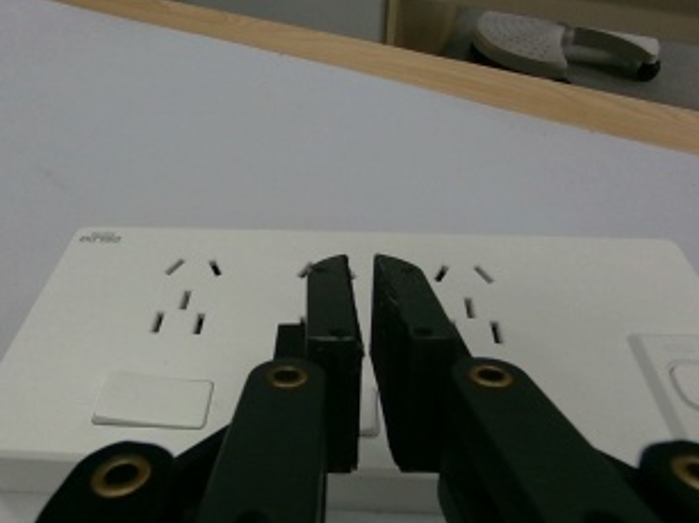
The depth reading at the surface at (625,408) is 13.1 centimetres.
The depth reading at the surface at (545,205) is 22.8 centimetres.
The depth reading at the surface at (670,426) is 12.8 centimetres.
